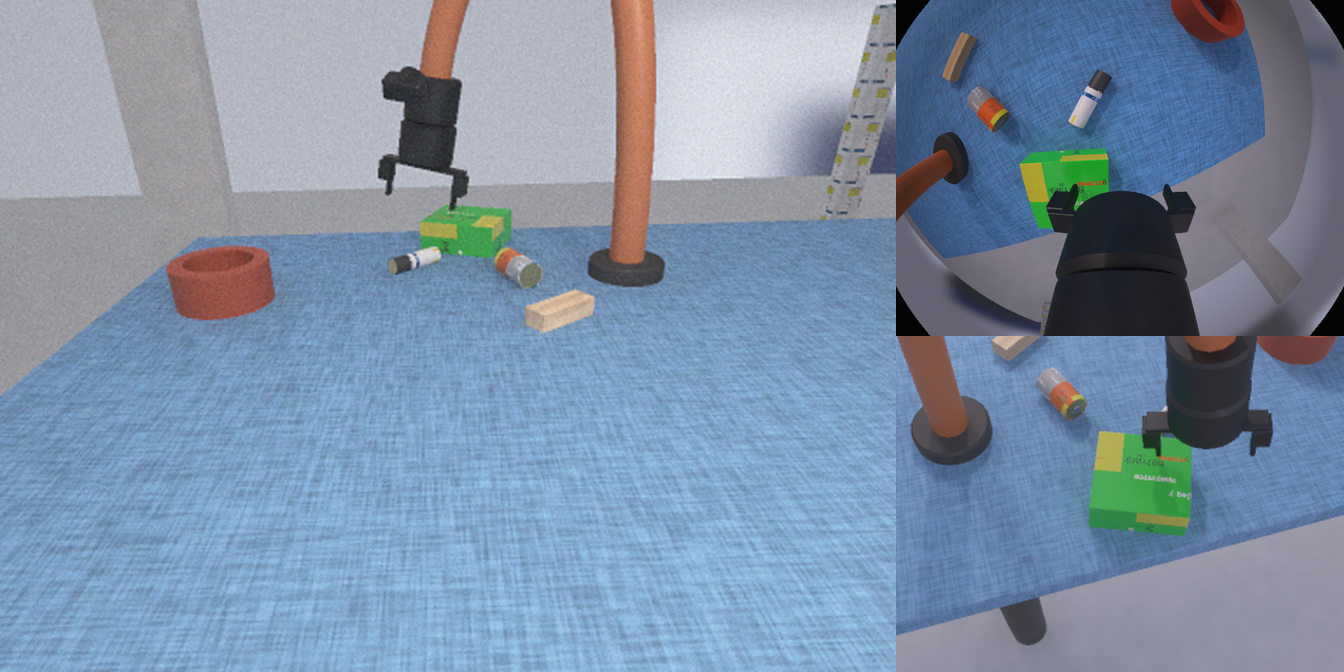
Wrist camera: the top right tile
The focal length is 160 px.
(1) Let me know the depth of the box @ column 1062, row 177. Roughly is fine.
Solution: about 17 centimeters
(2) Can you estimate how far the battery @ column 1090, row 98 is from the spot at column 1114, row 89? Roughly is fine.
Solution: about 4 centimeters
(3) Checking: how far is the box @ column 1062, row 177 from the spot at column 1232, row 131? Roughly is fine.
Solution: about 29 centimeters
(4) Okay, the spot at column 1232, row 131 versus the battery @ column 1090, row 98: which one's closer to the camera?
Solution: the battery @ column 1090, row 98
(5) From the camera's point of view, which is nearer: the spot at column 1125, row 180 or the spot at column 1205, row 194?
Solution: the spot at column 1125, row 180
